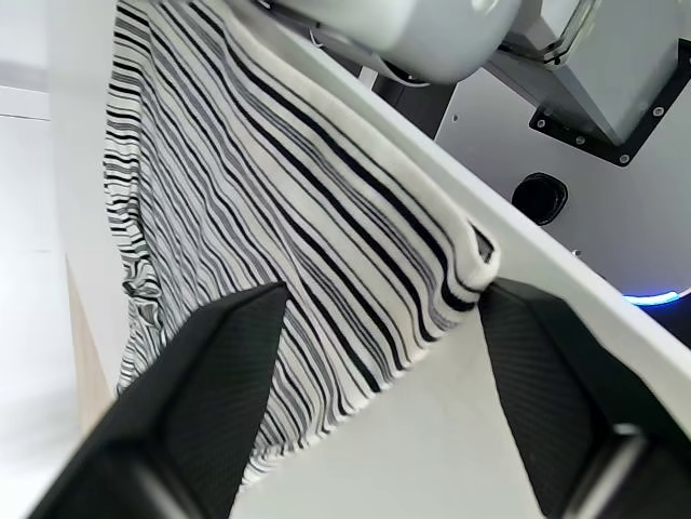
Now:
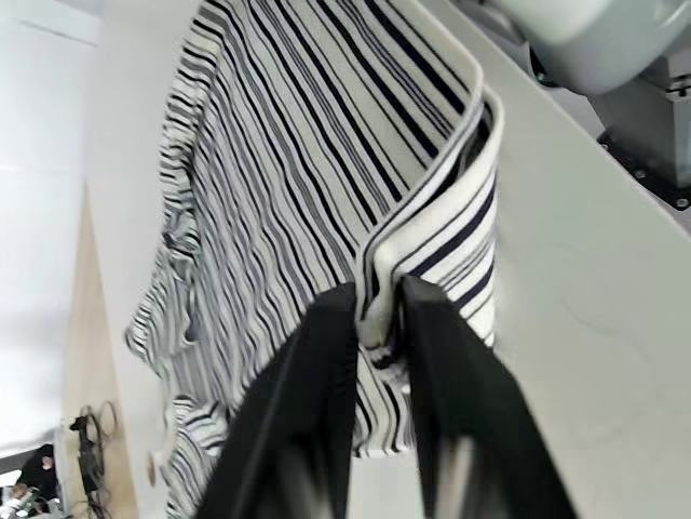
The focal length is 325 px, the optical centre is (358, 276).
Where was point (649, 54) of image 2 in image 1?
[488, 38]
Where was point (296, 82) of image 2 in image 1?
[199, 123]
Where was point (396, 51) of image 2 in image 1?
[252, 80]
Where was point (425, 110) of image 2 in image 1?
[278, 124]
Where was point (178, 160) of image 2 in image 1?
[125, 213]
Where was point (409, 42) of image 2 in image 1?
[258, 72]
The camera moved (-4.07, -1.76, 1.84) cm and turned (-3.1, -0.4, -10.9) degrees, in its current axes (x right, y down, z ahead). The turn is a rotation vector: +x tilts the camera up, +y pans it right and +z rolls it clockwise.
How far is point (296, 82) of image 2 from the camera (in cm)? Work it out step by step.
Match in image 1: (199, 123)
Lens distortion: small
Without the rotation = (199, 123) rotated by (3.1, 0.4, 10.9) degrees = (231, 73)
Disparity in x = 231 - 296 = -65 px
Pixels from centre = 231 - 358 = -127 px
Depth = (focal length * move right - pixels from centre * move ahead) / disparity = (325 * (-4.07) - (-127) * 1.84) / (-65) = (-1322.75 - (-233.68)) / (-65) = -1089.07 / (-65) = 16.8 cm
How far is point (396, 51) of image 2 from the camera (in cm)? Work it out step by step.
Match in image 1: (252, 80)
Lens distortion: small
Without the rotation = (252, 80) rotated by (3.1, 0.4, 10.9) degrees = (293, 39)
Disparity in x = 293 - 396 = -103 px
Pixels from centre = 293 - 358 = -65 px
Depth = (focal length * move right - pixels from centre * move ahead) / disparity = (325 * (-4.07) - (-65) * 1.84) / (-103) = (-1322.75 - (-119.6)) / (-103) = -1203.15 / (-103) = 11.7 cm
